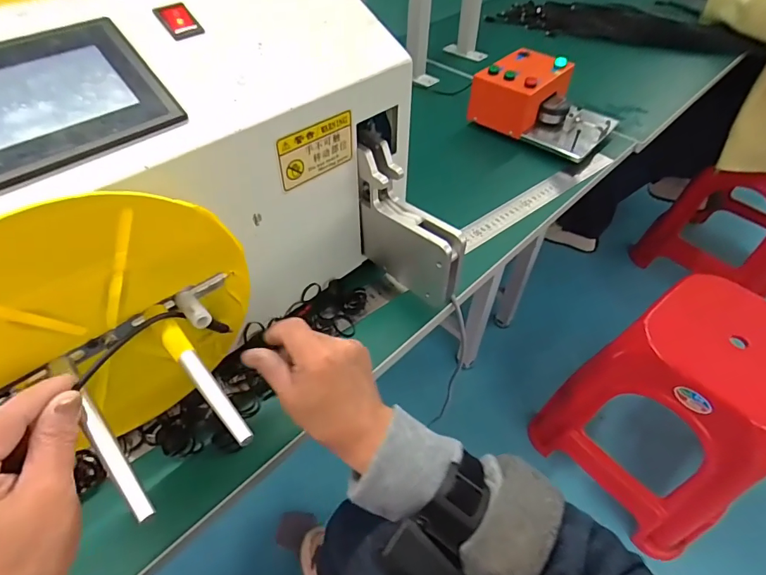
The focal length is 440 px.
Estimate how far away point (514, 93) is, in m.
0.697
